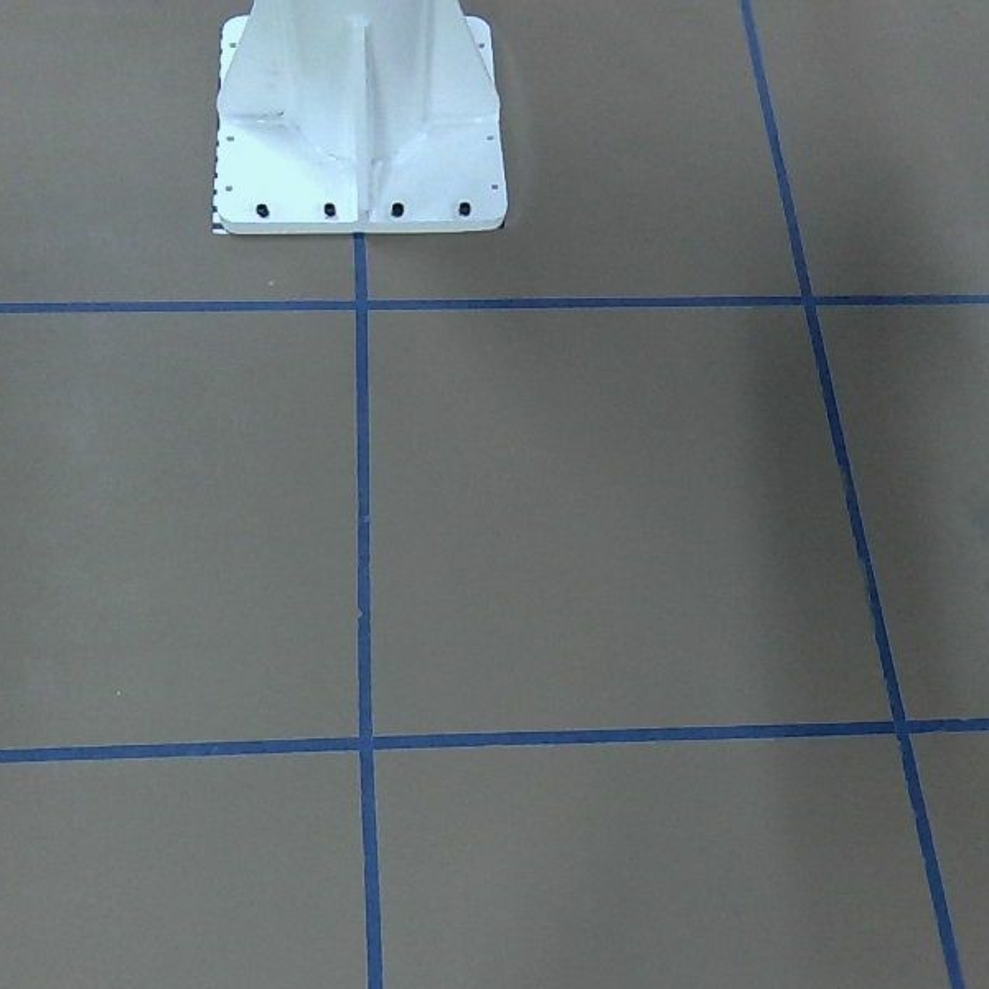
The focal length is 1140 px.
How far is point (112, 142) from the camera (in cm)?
105.8
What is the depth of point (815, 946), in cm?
78.6
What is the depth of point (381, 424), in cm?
94.7
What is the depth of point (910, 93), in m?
1.130
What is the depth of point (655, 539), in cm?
91.6
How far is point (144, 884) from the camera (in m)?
0.781
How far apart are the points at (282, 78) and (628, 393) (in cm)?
41.9
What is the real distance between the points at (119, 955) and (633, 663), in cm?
42.3
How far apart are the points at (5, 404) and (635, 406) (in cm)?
52.2
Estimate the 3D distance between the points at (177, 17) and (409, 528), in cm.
61.2
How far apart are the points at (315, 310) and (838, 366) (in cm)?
45.9
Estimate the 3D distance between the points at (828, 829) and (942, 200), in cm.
63.0
